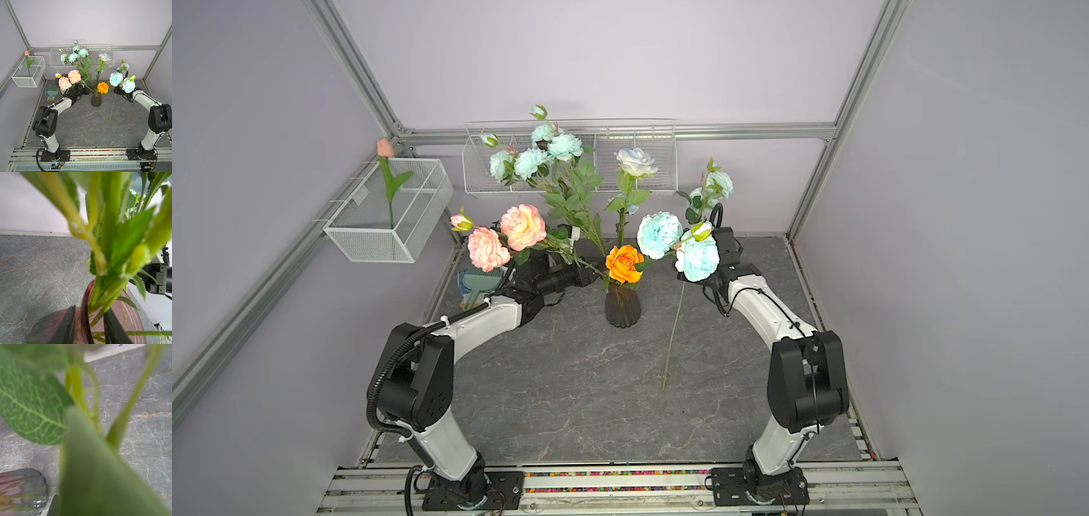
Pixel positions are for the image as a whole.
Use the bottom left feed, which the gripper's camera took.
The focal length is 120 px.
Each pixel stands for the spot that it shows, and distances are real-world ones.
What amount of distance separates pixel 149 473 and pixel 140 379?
170mm

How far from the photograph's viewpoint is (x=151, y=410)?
0.866 ft

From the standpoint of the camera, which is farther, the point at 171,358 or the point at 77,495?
the point at 171,358

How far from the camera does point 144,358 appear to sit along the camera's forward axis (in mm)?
292

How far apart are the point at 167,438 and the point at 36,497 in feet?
0.88

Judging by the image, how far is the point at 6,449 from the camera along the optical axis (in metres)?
0.34

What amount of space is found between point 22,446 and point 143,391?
31.4cm

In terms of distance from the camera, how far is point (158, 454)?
9.48 inches

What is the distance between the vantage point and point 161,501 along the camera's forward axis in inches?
8.49

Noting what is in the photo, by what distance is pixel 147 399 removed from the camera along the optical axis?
10.67 inches

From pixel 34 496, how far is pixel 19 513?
0.132 feet

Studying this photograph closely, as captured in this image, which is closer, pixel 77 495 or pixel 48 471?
pixel 77 495

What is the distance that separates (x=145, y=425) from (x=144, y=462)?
0.06 meters

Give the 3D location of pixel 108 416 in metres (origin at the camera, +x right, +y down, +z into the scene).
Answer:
(0.045, -0.027, 0.282)

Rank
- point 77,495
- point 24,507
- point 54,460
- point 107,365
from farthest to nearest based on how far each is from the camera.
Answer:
point 107,365
point 54,460
point 24,507
point 77,495

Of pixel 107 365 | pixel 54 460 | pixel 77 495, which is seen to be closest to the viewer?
pixel 77 495

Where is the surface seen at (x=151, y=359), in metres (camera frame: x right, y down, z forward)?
(0.127, -0.131, 0.285)

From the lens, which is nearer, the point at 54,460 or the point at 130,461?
the point at 130,461

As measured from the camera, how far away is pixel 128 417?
10.35 inches

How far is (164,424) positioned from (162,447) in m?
0.04

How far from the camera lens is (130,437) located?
260 mm

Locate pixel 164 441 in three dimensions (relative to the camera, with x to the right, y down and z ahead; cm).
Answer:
(13.0, 1.9, 24.4)

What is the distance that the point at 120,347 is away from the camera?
0.32 meters
